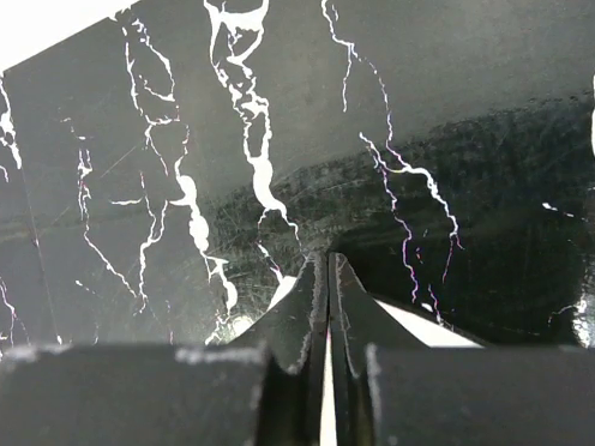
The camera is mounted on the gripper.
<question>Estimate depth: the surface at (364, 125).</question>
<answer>That's 14.3 centimeters.</answer>
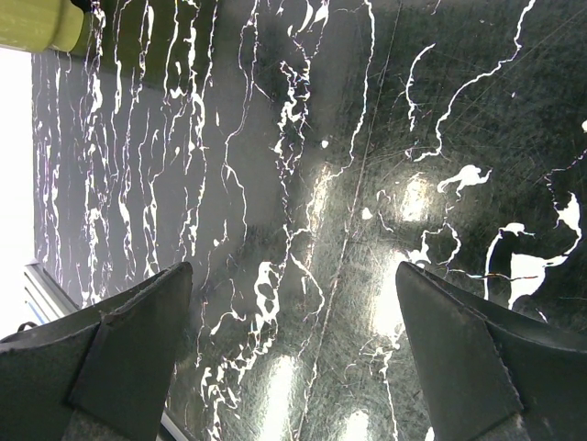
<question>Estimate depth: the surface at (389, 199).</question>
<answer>That's 18.8 centimeters.</answer>
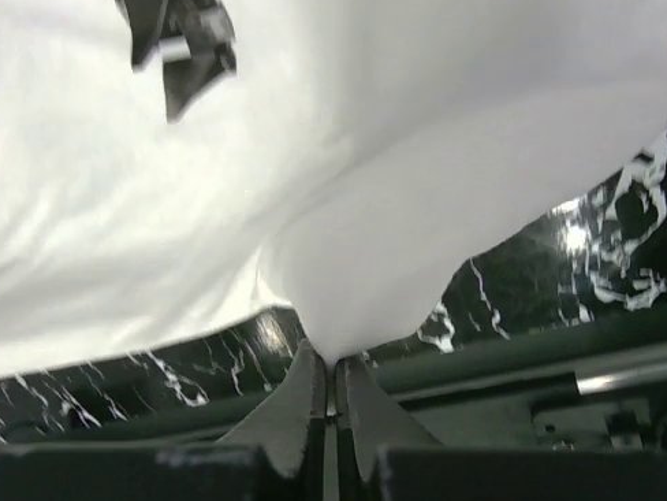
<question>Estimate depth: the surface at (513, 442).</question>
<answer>That's 36.0 centimeters.</answer>
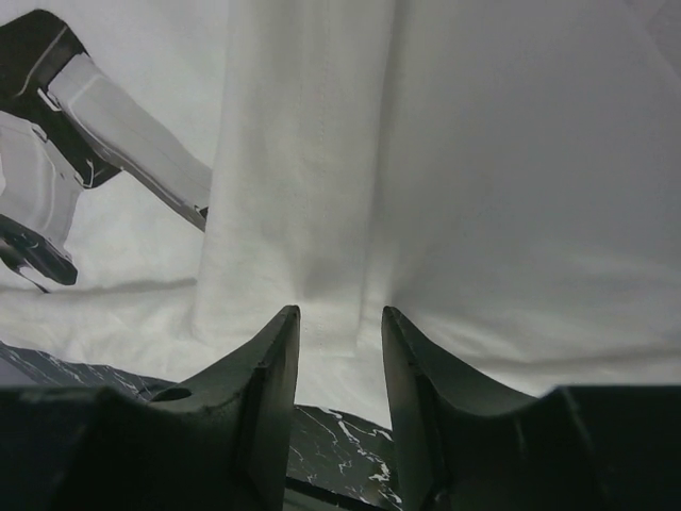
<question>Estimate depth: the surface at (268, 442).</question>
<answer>That's 8.5 centimeters.</answer>
